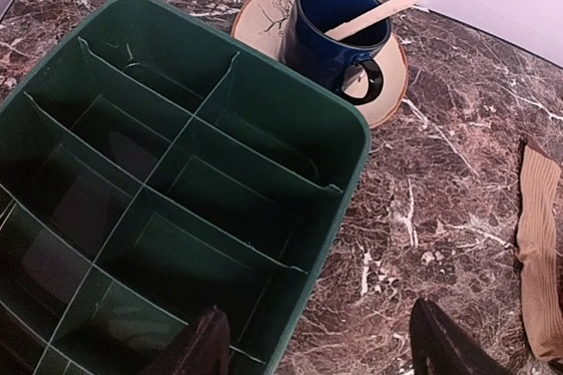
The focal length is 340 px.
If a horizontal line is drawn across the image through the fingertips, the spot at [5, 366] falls below it.
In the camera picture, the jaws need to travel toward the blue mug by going up.
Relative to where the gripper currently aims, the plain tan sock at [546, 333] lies 11.3 inches right and 10.3 inches down.
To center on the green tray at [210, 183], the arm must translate left.
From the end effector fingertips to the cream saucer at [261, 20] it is 13.0 inches.
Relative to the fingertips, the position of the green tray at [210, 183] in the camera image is higher.
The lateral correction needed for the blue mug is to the right.
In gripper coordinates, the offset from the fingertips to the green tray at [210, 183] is 3.4 inches left, 2.4 inches down and 6.9 inches forward.
